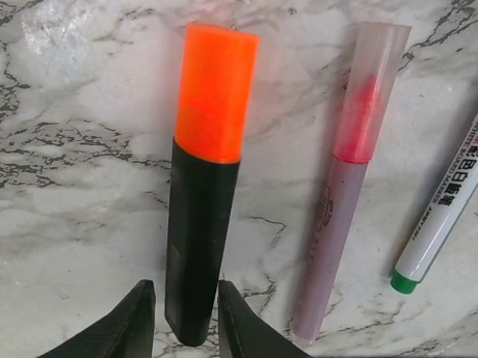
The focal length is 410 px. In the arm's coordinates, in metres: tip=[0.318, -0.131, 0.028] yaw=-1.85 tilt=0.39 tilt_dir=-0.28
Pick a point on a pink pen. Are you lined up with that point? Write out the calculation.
Pink pen: at (381, 40)
Where the gripper would land: (187, 289)
Gap right in the picture ≈ 0.057 m
Gap up in the picture ≈ 0.082 m
Picture right, in the arm's axes = (cos(yaw), sin(yaw)) = (cos(-1.85), sin(-1.85)) = (-0.276, -0.961)
Picture up, in the arm's axes = (-sin(yaw), cos(yaw)) = (0.961, -0.276)
Move = gap right × picture right + gap up × picture up = 0.057 × (-0.276, -0.961) + 0.082 × (0.961, -0.276) = (0.063, -0.077) m
Goal = tip + move = (0.318, -0.131) + (0.063, -0.077) = (0.381, -0.208) m
Length of the move = √(0.063² + (-0.077)²) = 0.099 m
Lined up (within 0.02 m)? 0.099 ≥ 0.02, so no
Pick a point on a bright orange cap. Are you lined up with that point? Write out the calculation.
Bright orange cap: at (219, 55)
Where the gripper would land: (187, 289)
Gap right in the picture ≈ 0.011 m
Gap up in the picture ≈ 0.079 m
Picture right, in the arm's axes = (cos(yaw), sin(yaw)) = (cos(-1.85), sin(-1.85)) = (-0.276, -0.961)
Picture up, in the arm's axes = (-sin(yaw), cos(yaw)) = (0.961, -0.276)
Move = gap right × picture right + gap up × picture up = 0.011 × (-0.276, -0.961) + 0.079 × (0.961, -0.276) = (0.073, -0.032) m
Goal = tip + move = (0.318, -0.131) + (0.073, -0.032) = (0.391, -0.163) m
Length of the move = √(0.073² + (-0.032)²) = 0.080 m
Lined up (within 0.02 m)? 0.080 ≥ 0.02, so no
